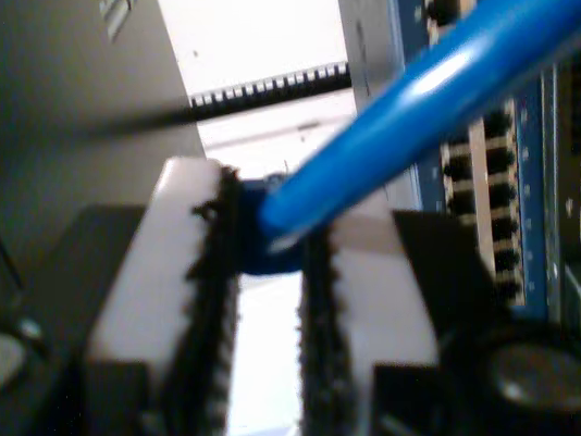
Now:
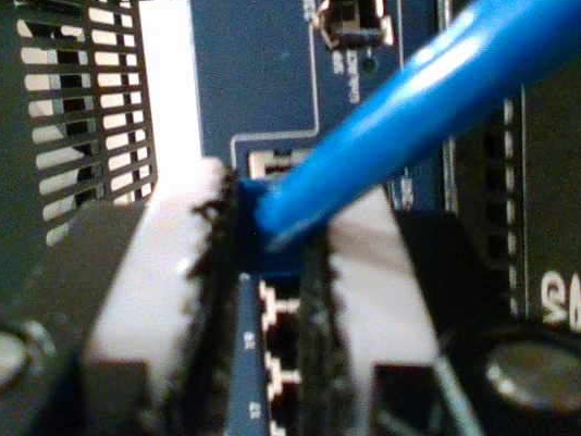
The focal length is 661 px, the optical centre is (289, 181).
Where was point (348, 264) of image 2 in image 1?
moved
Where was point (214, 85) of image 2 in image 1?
out of view
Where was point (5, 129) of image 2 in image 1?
out of view
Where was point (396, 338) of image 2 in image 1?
moved
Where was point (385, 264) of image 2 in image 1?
moved
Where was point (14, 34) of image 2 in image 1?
out of view
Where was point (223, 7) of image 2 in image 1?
out of view
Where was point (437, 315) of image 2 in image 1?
on the gripper
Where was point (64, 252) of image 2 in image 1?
on the gripper
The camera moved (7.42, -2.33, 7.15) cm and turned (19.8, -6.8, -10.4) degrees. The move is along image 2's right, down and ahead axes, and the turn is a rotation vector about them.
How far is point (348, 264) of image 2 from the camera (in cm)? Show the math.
In image 1: it moved, so can't triangulate
Depth ≈ 7.8 cm
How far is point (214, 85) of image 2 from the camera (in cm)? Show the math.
In image 1: out of view, so can't triangulate
Depth ≈ 12.5 cm
